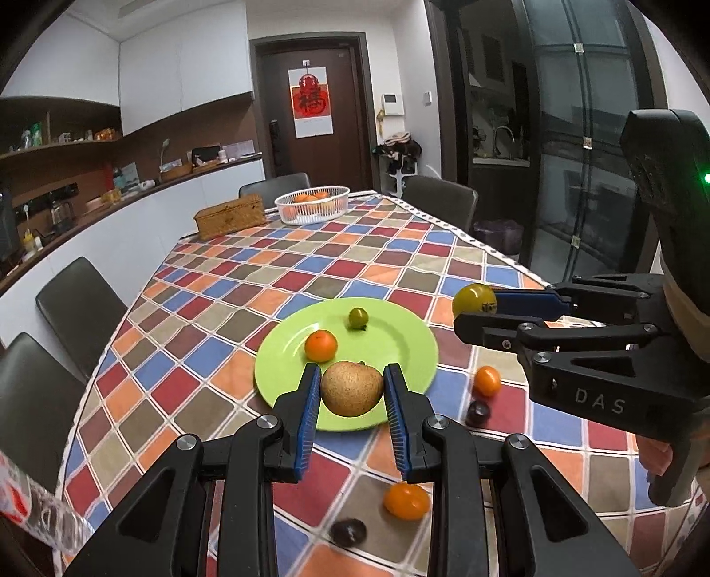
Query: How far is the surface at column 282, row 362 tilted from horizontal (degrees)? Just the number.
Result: 20
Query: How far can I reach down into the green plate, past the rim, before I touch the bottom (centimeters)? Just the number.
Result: 1.6
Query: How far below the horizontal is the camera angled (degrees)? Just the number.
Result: 31
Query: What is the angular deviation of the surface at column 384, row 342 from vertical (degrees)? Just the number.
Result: 87
